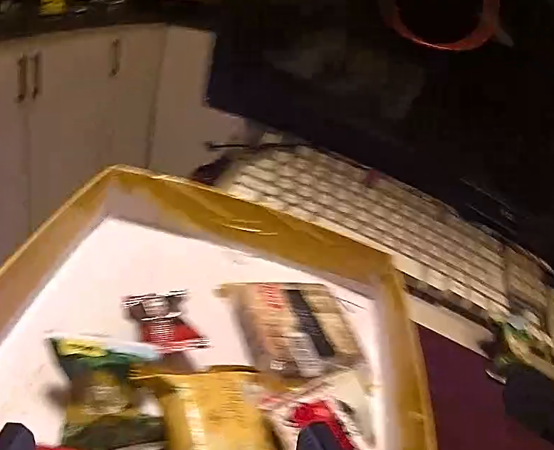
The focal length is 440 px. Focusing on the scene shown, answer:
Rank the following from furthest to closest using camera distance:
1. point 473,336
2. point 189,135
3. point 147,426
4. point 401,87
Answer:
1. point 189,135
2. point 401,87
3. point 473,336
4. point 147,426

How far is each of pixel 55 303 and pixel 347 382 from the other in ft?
0.568

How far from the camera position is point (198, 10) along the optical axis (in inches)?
64.56

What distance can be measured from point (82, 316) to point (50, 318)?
0.064 ft

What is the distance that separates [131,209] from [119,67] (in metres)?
1.255

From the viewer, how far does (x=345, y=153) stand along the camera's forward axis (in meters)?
0.474

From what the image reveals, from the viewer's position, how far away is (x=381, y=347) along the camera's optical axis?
0.958 feet

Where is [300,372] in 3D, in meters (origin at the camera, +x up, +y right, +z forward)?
(-0.077, 0.014, 0.225)

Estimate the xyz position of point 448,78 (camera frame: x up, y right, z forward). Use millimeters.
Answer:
(148, 175, 399)

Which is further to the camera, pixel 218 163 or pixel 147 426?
pixel 218 163

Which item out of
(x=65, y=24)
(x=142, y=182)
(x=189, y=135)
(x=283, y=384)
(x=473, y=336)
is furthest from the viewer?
(x=189, y=135)

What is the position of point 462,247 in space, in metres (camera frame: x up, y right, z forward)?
(-0.014, 0.188, 0.416)

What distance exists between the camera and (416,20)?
13.88 inches

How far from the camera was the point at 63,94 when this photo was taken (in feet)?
3.760

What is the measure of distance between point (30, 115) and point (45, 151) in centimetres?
14.2

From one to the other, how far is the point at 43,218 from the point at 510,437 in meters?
1.353

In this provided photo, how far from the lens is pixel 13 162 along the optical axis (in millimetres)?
1034

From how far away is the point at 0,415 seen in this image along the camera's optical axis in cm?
15.8

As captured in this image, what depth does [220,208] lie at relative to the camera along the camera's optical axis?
329 mm

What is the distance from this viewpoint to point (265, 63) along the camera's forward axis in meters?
0.442

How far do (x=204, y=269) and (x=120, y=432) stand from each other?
0.155m

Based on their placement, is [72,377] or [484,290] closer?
[72,377]

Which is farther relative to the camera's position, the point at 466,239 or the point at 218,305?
the point at 466,239
